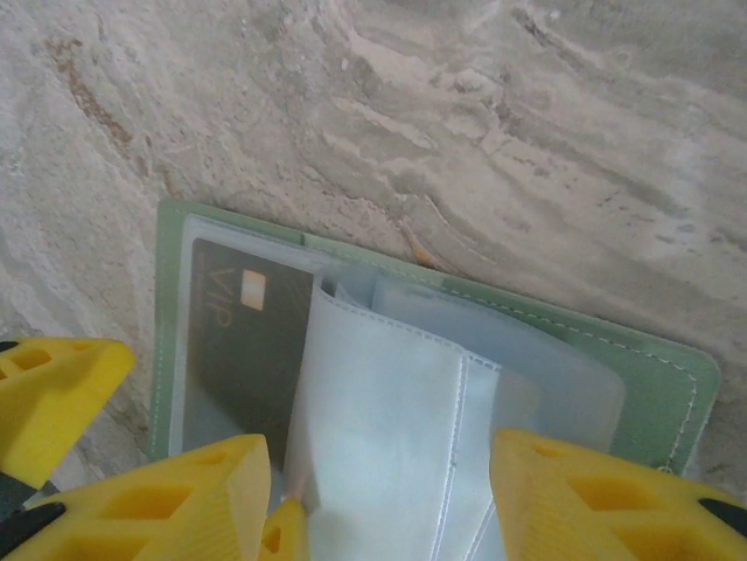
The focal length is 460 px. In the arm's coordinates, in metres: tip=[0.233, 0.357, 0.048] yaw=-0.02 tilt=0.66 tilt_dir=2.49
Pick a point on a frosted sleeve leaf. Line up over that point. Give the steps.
Frosted sleeve leaf: pixel (385, 444)
Spot straight below the gripper: (409, 432)
Offset right in the picture ≈ -0.007 m
Offset up in the picture ≈ -0.005 m
Picture right, in the arm's axes = (cos(yaw), sin(yaw)) = (cos(-0.02), sin(-0.02)) = (1.000, -0.020)
Picture up, in the arm's axes = (-sin(yaw), cos(yaw)) = (0.020, 1.000)
Move = offset right * picture right + offset up * picture up = -0.007 * (1.000, -0.020) + (-0.005) * (0.020, 1.000) = (-0.007, -0.005) m
Goal = tip + move = (0.233, 0.357) + (-0.007, -0.005) = (0.226, 0.352) m
Distance to move = sqrt((-0.007)^2 + (-0.005)^2) = 0.009 m
Lined up before the move (within 0.02 m)? 0.009 < 0.02, so yes
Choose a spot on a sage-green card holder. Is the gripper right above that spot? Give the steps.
Sage-green card holder: pixel (654, 387)
Spot straight below the gripper: (409, 432)
Offset right in the picture ≈ 0.048 m
Offset up in the picture ≈ 0.012 m
Picture right, in the arm's axes = (cos(yaw), sin(yaw)) = (cos(-0.02), sin(-0.02)) = (1.000, -0.020)
Picture up, in the arm's axes = (-sin(yaw), cos(yaw)) = (0.020, 1.000)
Move = offset right * picture right + offset up * picture up = 0.048 * (1.000, -0.020) + 0.012 * (0.020, 1.000) = (0.048, 0.011) m
Goal = tip + move = (0.233, 0.357) + (0.048, 0.011) = (0.281, 0.368) m
Distance to move = sqrt(0.048^2 + 0.011^2) = 0.049 m
Lined up (within 0.02 m)? 0.049 >= 0.02, so no
